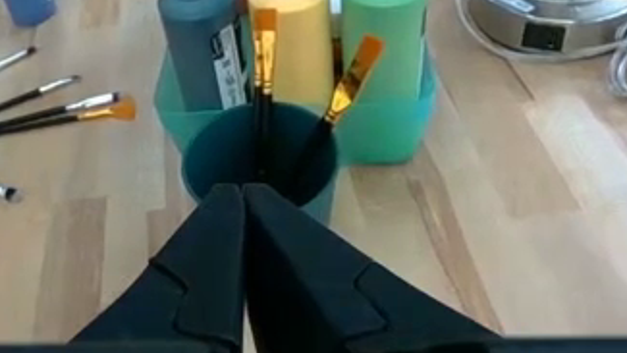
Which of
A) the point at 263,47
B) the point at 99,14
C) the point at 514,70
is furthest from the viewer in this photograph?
the point at 99,14

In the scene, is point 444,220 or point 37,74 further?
point 37,74

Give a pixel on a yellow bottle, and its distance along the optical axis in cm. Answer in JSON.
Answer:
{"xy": [284, 27], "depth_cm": 36.1}

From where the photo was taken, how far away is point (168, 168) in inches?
18.23

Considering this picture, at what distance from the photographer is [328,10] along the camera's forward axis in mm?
370

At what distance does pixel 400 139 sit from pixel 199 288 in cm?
37.7

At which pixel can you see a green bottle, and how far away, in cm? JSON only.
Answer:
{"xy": [384, 18], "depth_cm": 35.7}

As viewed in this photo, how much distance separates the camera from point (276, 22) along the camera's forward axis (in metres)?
0.358

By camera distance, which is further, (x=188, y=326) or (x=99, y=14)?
(x=99, y=14)

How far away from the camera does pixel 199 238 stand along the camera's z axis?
0.081m

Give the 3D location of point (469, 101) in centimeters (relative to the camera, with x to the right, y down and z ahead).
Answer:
(11.3, -5.8, 49.2)

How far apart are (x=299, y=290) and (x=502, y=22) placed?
1.589ft

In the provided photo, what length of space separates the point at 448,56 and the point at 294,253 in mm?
472

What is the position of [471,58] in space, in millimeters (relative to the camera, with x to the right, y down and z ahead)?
(123, -95, 524)

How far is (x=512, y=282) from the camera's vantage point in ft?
1.304

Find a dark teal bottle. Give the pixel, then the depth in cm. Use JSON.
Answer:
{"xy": [197, 27], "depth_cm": 35.8}

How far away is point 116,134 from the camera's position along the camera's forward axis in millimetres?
489

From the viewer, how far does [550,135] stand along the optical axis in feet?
1.536

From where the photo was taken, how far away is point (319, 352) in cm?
6.8

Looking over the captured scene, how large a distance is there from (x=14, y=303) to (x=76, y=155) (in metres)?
0.130
